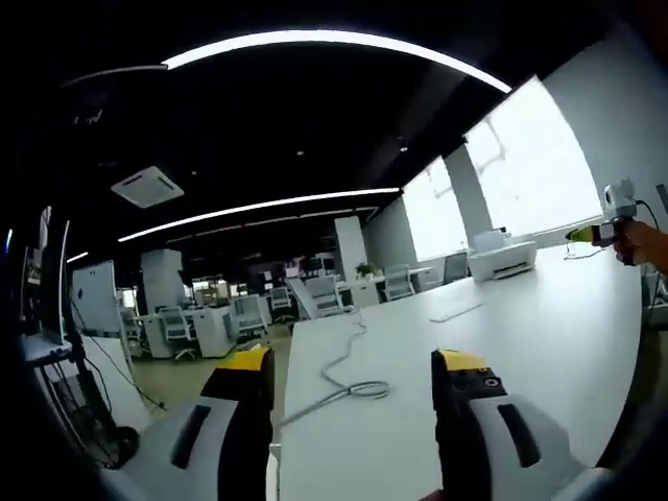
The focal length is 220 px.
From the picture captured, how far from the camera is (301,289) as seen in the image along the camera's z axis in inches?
61.62

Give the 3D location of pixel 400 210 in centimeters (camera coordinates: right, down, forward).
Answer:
(128.0, -99.7, 526.7)

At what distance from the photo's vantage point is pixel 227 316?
3.271 m

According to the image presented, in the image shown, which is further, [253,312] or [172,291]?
[172,291]

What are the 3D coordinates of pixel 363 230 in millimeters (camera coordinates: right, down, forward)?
(498, -668, 7122)

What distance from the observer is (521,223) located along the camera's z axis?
7.275ft

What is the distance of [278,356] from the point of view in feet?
8.861

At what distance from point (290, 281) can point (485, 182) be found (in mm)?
2993

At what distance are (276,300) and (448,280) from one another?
13.214ft

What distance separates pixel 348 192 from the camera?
4440mm

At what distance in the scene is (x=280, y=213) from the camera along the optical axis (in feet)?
16.594

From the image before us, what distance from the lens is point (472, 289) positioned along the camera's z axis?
0.941 m

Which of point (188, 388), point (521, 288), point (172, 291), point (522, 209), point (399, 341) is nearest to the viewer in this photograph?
point (399, 341)

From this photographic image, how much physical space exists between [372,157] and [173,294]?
5.603 m

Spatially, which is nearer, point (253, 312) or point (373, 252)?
point (253, 312)

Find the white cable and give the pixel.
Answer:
(349, 390)

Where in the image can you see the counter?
(543, 344)

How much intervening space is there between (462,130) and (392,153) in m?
1.279

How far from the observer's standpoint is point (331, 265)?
6088 mm
